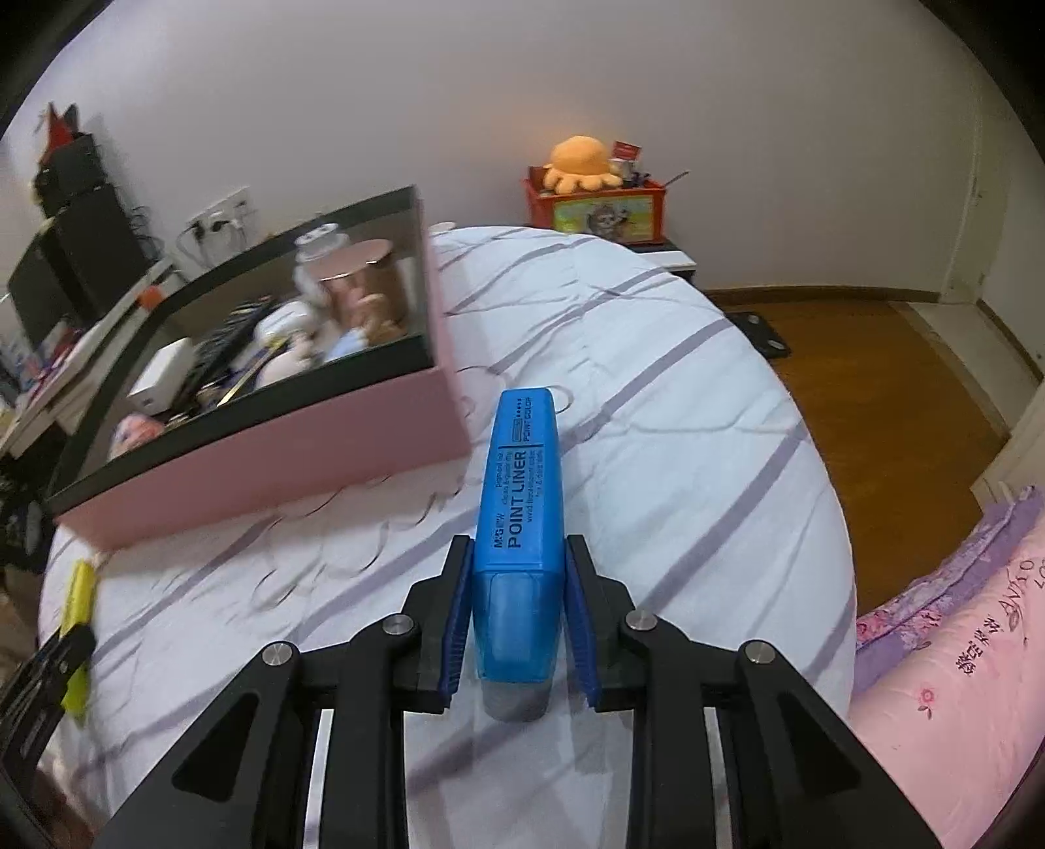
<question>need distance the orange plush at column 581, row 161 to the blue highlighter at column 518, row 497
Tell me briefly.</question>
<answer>I'd say 38.0 inches.</answer>
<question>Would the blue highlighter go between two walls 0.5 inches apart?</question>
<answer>No</answer>
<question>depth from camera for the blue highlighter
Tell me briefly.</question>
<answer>Approximately 4.6 inches.</answer>
